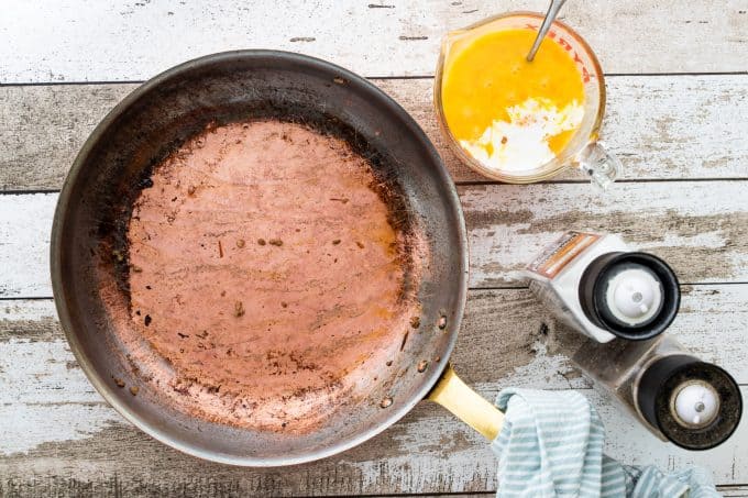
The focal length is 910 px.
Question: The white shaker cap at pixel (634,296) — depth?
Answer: 56.4 centimeters

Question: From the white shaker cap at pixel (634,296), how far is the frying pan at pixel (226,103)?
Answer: 31.4 centimeters

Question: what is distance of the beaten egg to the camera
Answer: 62.4 centimeters

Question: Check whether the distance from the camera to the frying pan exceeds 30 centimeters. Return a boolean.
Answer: true

